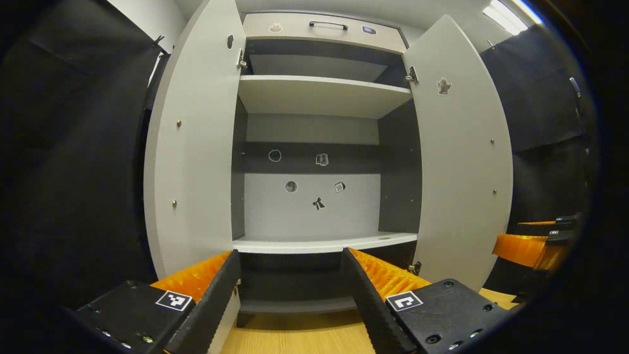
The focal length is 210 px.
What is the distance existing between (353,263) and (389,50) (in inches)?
22.96

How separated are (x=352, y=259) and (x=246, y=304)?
464 millimetres

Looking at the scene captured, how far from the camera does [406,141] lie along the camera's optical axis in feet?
1.70

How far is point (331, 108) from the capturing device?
0.58 meters

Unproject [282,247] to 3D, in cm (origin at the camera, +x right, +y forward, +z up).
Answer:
(-6.7, 41.2, -17.6)

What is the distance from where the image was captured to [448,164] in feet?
1.16

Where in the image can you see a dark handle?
[329, 25]

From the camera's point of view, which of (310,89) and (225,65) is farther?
(310,89)

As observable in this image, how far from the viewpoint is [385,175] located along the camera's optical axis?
66.2cm

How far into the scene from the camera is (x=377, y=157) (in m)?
0.70

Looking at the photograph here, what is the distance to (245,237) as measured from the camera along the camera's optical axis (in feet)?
1.93

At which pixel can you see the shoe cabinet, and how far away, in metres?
(311,124), 0.655 metres

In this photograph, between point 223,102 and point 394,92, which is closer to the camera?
point 223,102

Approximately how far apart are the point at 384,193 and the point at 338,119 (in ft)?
1.09

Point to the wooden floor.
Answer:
[298,346]

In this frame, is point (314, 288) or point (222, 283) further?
point (314, 288)

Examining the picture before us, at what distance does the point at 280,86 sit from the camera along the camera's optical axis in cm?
42.0

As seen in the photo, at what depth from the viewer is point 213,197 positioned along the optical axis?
293mm

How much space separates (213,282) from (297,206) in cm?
57.0

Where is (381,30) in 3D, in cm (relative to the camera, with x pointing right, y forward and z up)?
(21.7, 42.5, 49.1)
